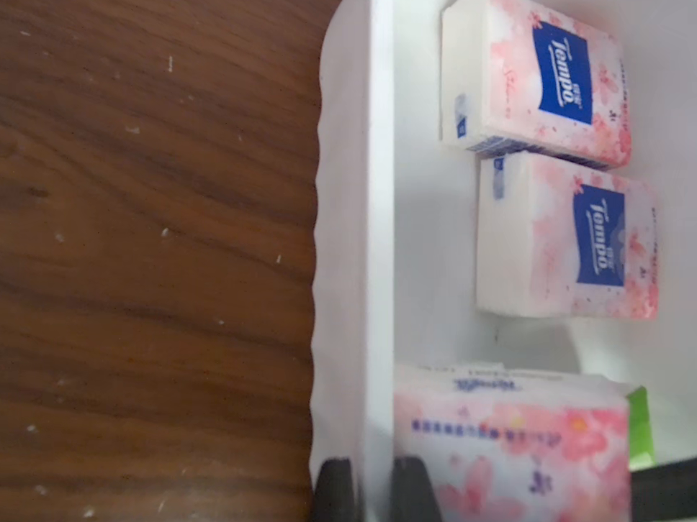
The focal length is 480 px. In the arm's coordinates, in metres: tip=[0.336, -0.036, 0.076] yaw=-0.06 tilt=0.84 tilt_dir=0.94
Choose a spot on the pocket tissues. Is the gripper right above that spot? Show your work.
Pocket tissues: at (569, 240)
Where the gripper would land: (287, 414)
Error right in the image ≈ 0.086 m
Error up in the image ≈ 0.050 m
Image right, in the arm's axes = (cos(yaw), sin(yaw)) = (cos(-0.06), sin(-0.06)) = (0.998, -0.060)
Image up, in the arm's axes = (-sin(yaw), cos(yaw)) = (0.060, 0.998)
Move = error right * image right + error up * image up = 0.086 * (0.998, -0.060) + 0.050 * (0.060, 0.998) = (0.089, 0.045) m
Goal = tip + move = (0.336, -0.036) + (0.089, 0.045) = (0.425, 0.009) m
Distance to move = sqrt(0.089^2 + 0.045^2) = 0.100 m
Lined up (within 0.02 m)? 0.100 >= 0.02, so no
